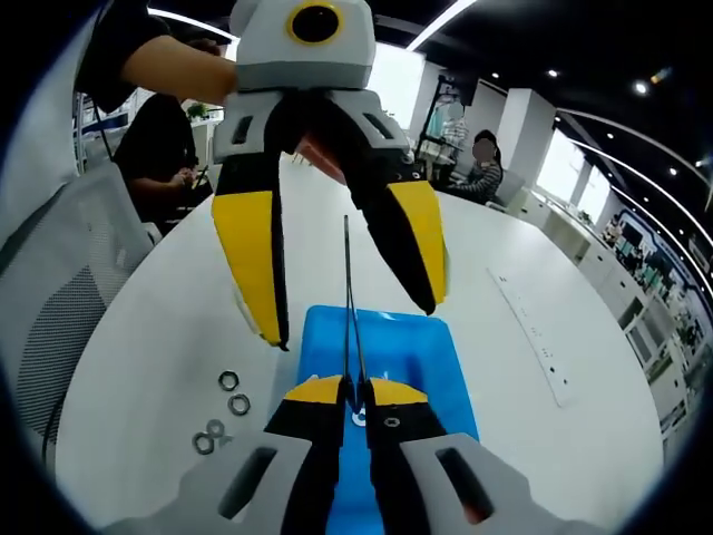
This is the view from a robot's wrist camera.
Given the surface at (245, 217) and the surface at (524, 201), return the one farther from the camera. The surface at (524, 201)
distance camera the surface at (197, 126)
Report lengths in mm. ~2154 millimeters
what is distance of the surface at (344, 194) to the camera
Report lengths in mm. ~535 millimeters
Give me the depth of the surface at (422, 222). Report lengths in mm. ~82 millimeters
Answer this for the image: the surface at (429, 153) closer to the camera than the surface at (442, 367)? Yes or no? No
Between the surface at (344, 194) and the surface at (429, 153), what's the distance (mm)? ~1767 millimeters
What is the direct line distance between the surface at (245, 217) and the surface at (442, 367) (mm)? ~182 millimeters
